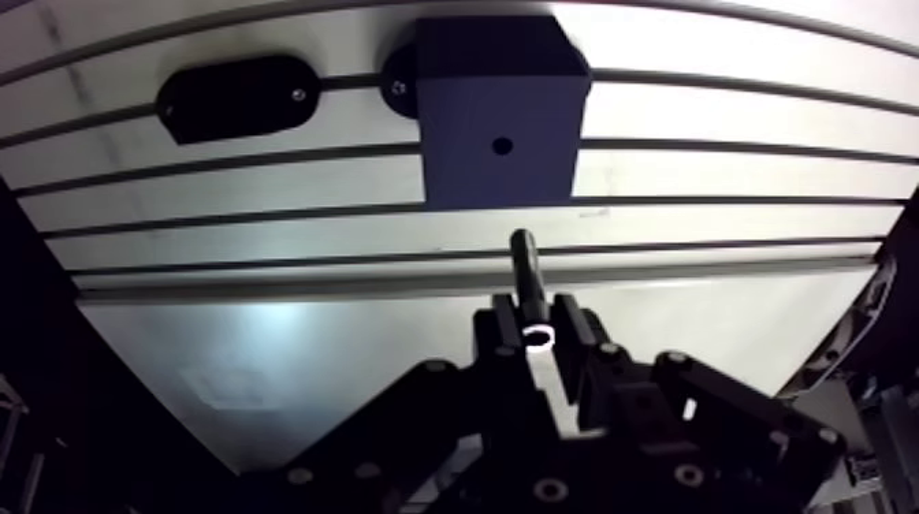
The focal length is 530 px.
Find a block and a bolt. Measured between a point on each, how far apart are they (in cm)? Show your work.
Block: pixel (499, 129), depth ≈ 22.8 cm
Bolt: pixel (524, 267), depth ≈ 18.4 cm
Difference across the image ≈ 6.1 cm
Depth difference = 22.8 − 18.4 = 4.4 cm
Total distance = √(difference across the image² + depth difference²) = √(6.1² + 4.4²) = 7.5 cm
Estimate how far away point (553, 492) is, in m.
0.079
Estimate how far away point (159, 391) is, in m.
0.534
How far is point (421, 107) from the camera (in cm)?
21.9
